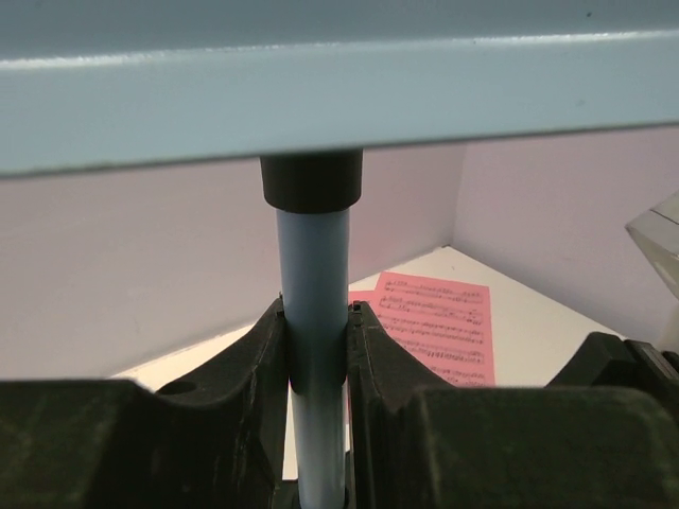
Distance from camera to point (264, 256): does it exceed 200 cm? (yes/no) Answer: No
Distance from camera to the pole seen at (313, 286): does it exceed 20 cm? (yes/no) Answer: No
Distance from camera to point (562, 297): does it exceed 40 cm? (yes/no) Answer: Yes
Distance from camera to the black collar seen at (311, 180): does it exceed 5 cm? (yes/no) Answer: Yes
Distance from camera to point (82, 309): does it exceed 39 cm? (yes/no) Answer: Yes
Distance from camera to point (399, 218): does it exceed 170 cm? (yes/no) Answer: No
Camera-to-point (76, 271) range in cm? Digits only. Answer: 51.1
What's the distance from my viewpoint to point (428, 227) in cm? Digits only. Answer: 89.3
